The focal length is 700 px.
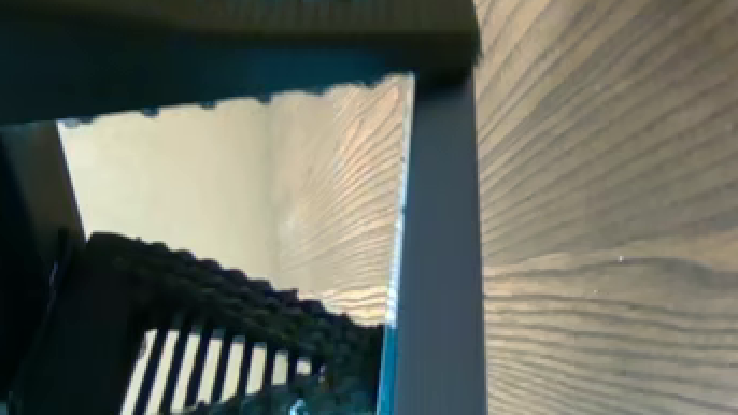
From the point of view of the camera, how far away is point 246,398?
0.438ft

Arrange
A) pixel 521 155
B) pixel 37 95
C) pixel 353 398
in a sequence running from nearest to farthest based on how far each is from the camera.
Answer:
pixel 37 95, pixel 353 398, pixel 521 155

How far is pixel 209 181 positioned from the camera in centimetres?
85.2

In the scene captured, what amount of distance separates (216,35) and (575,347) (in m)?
0.22

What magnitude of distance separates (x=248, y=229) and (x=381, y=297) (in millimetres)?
408

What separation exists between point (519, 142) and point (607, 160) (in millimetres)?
60

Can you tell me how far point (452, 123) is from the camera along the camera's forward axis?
84mm

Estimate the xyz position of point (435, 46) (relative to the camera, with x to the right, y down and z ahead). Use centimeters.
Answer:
(0.8, -2.0, 8.4)

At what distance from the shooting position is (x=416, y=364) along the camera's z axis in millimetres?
67

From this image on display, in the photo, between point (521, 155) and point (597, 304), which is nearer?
point (597, 304)

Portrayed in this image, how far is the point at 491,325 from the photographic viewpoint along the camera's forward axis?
1.060ft

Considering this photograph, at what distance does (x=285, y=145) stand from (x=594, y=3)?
59.6cm

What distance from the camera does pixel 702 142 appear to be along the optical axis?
19.2 cm

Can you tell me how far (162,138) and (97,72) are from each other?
0.81m

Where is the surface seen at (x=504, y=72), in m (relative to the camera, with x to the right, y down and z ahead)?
(0.059, -0.059, 0.301)

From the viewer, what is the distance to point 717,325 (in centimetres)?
19.0

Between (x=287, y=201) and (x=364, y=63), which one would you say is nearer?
(x=364, y=63)

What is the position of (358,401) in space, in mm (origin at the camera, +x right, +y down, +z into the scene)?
(-2, 37, 135)

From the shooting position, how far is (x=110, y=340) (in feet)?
0.47

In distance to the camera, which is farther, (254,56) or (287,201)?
(287,201)

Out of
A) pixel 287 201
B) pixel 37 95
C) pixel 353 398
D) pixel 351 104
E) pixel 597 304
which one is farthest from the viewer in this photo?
pixel 287 201

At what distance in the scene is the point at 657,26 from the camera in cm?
20.7

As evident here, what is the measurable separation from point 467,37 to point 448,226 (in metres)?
0.03
